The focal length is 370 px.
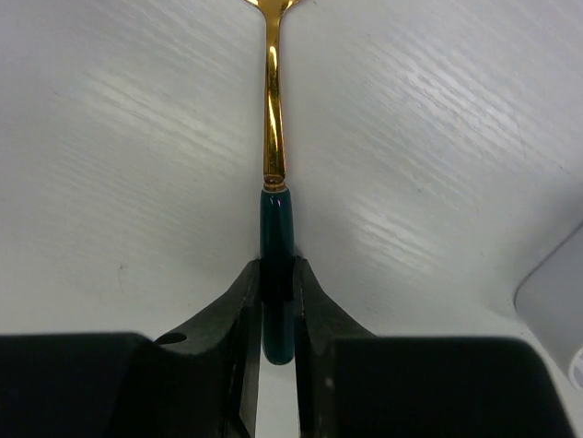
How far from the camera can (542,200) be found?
0.13 metres

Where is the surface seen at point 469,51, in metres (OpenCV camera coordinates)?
(0.055, -0.052, 0.112)

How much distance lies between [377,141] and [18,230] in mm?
140

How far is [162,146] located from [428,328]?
0.13 meters

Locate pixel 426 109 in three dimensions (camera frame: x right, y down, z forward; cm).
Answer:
(4.5, -3.6, 11.9)

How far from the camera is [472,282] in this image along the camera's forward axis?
0.491 feet

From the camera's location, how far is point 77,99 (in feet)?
0.39

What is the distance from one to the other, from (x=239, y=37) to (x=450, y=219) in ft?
0.32

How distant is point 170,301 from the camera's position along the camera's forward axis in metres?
0.15

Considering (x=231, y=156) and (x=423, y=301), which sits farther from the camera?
(x=423, y=301)

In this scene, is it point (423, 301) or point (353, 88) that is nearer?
point (353, 88)

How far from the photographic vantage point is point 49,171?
13.0cm

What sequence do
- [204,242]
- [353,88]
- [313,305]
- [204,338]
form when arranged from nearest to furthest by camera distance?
[204,338] → [313,305] → [353,88] → [204,242]

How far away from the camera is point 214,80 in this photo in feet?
0.38

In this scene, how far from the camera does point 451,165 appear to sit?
12.8 cm

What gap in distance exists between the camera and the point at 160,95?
118 millimetres

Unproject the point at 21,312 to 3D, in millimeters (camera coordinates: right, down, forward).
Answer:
(-119, 41, 159)

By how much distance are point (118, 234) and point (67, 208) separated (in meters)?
0.02

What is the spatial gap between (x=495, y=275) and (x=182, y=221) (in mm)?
127

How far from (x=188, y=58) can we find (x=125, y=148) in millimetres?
38

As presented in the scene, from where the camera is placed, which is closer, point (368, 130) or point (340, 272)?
point (368, 130)

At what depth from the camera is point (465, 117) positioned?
4.74 inches

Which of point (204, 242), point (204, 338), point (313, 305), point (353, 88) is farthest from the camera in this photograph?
point (204, 242)
